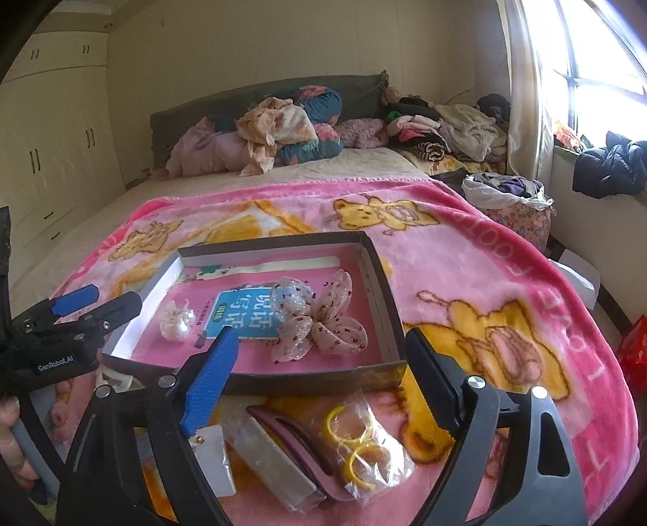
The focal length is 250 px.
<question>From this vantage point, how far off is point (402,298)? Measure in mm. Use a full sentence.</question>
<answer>The camera depth at point (402,298) is 282 mm.</answer>
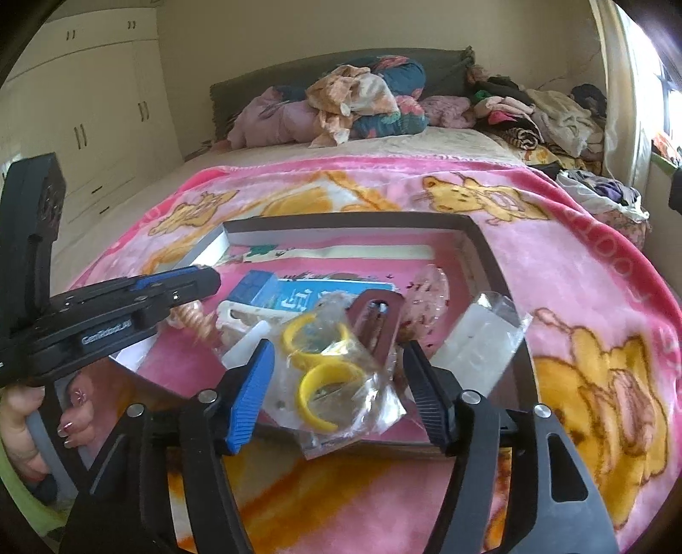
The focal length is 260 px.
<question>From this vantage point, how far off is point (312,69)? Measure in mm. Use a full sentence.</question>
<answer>The camera depth at point (312,69) is 1486 mm.</answer>
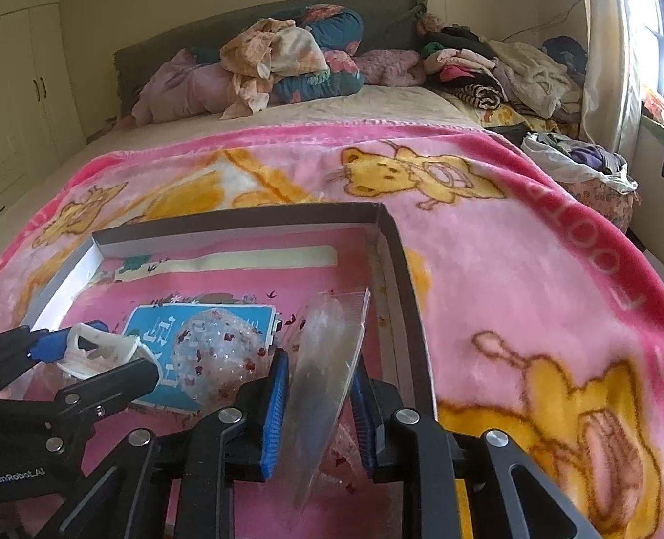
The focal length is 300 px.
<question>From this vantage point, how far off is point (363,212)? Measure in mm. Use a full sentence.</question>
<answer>The camera depth at point (363,212) is 239 mm.</answer>
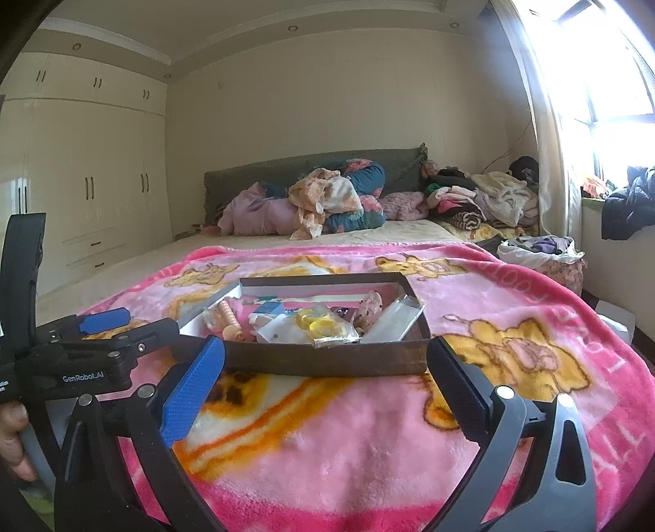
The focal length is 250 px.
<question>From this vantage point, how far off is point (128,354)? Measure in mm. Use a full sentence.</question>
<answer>The camera depth at point (128,354) is 104 mm.</answer>
